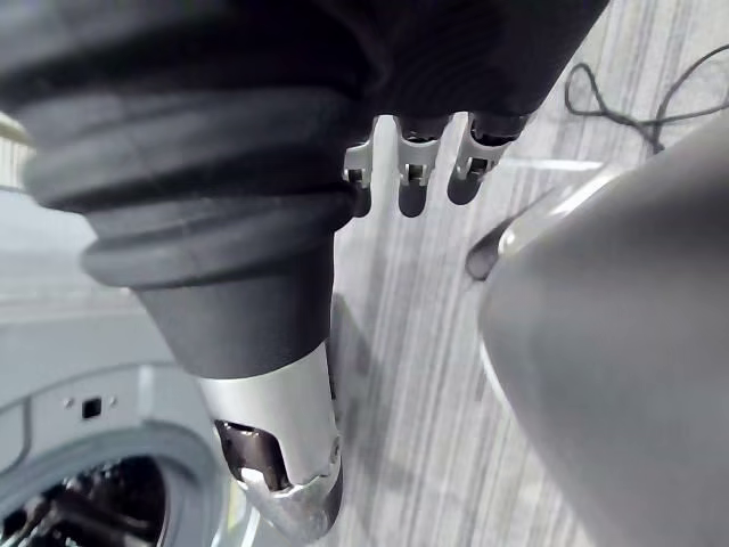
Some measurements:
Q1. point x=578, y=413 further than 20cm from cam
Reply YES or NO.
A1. NO

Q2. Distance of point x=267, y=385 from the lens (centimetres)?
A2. 6.5cm

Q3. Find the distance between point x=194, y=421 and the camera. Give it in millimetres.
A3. 365mm

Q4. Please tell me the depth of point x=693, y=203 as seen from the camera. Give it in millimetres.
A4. 111mm

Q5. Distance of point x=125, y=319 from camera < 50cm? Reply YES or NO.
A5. YES

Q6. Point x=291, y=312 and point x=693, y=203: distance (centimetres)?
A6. 13.5cm

